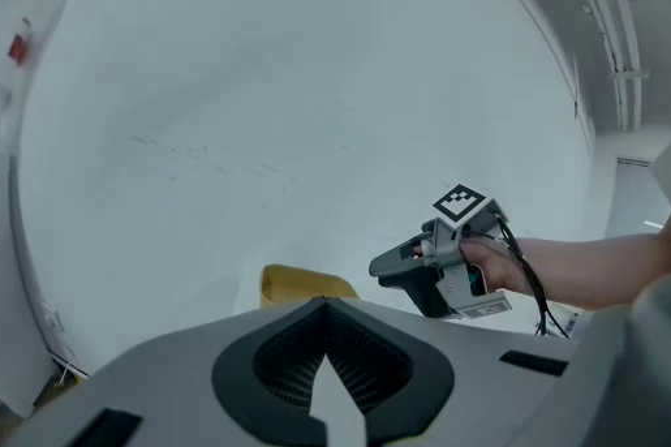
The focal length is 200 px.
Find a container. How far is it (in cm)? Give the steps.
Pixel: (300, 284)
Endpoints: (259, 286), (351, 286)
Apparent size = 351 - 259 = 92 px
Actual size ≈ 17.6 cm
Depth = focal length * actual size / apparent size = 200 * 17.6 / 92 = 38.3 cm
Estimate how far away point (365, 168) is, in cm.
40.1
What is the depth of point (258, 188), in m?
0.354
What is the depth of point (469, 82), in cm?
43.1
